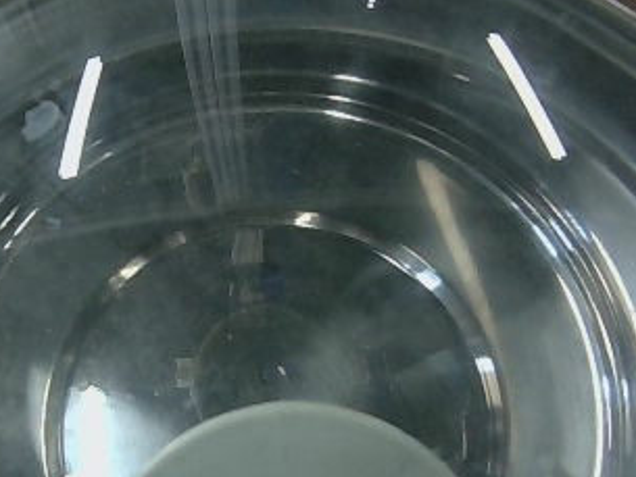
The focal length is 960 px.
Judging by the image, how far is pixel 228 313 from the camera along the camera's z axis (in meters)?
0.24

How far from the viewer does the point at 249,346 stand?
0.24 m

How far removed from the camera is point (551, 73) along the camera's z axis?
19.6 cm

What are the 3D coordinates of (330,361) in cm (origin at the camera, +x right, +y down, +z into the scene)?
(0.3, 3.1, 24.5)

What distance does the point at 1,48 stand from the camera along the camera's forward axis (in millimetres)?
190

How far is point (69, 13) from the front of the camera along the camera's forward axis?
190 millimetres

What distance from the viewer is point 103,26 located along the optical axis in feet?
0.64

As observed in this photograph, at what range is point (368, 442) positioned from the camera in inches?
6.07

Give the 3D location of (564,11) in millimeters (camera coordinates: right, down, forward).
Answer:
(46, -43, 187)

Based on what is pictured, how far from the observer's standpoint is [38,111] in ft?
0.66

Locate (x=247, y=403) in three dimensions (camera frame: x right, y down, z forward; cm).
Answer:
(-1.8, 4.2, 24.3)

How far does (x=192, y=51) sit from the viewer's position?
0.20 meters
